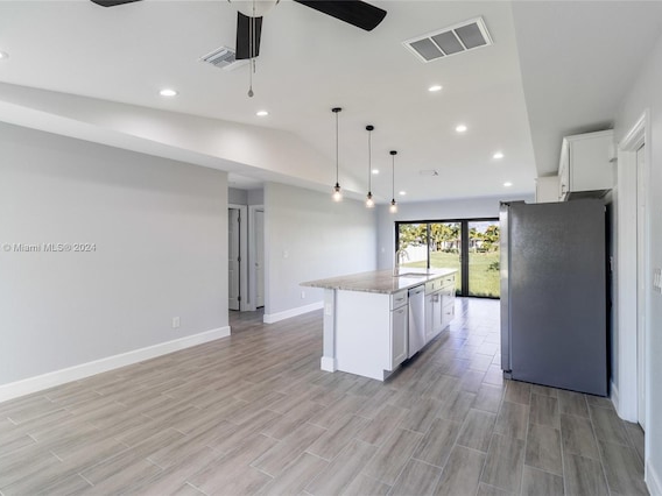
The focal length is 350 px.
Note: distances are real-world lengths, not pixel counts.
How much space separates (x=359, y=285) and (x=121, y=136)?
9.18 ft

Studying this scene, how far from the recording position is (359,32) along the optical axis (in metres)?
2.46

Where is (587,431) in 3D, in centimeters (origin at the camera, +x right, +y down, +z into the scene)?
(186, 133, 261)

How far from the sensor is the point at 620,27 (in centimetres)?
177

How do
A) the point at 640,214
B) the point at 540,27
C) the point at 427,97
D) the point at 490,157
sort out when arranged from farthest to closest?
the point at 490,157 → the point at 427,97 → the point at 640,214 → the point at 540,27

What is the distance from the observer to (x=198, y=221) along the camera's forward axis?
469 centimetres

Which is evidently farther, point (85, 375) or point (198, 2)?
point (85, 375)

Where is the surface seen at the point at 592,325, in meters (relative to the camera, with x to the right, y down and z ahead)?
(2.34, 0.70, 3.22)

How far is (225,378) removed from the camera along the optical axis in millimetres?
3513

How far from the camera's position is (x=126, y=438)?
2.44 meters

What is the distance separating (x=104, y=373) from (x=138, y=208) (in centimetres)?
183

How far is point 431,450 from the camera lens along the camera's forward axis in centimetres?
235

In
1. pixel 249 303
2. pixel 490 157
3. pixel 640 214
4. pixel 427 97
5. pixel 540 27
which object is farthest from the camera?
pixel 249 303

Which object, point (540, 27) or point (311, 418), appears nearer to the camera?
point (540, 27)

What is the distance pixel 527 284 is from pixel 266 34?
3.19 metres

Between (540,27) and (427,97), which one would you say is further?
(427,97)

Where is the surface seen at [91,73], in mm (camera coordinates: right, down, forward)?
(-1818, -1320, 2593)

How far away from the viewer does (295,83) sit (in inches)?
130

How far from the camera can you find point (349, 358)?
147 inches

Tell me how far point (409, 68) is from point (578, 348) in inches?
117

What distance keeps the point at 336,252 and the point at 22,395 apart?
18.6 ft

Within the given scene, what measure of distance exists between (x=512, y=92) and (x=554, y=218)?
157cm

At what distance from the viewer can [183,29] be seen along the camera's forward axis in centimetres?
221
